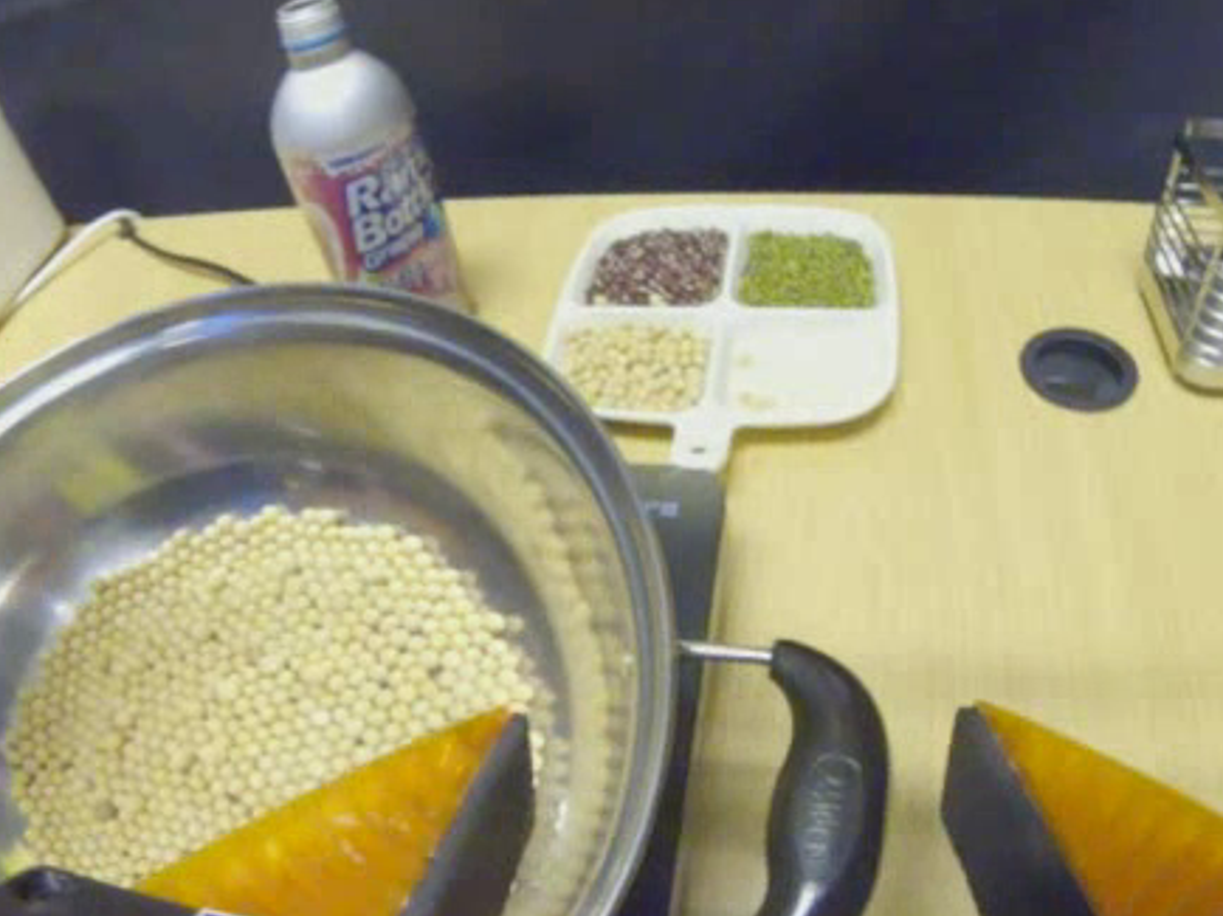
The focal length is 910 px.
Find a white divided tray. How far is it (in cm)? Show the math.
Location: (731, 319)
Endpoints: (548, 336), (900, 336)
Size in pixels = 900 − 548 = 352 px
True size ≈ 15.9 cm
Depth = focal length × true size ÷ size in pixels = 910 × 15.9 ÷ 352 = 41.1 cm
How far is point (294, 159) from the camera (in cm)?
34.0
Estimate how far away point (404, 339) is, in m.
0.231
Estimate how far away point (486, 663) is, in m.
0.225
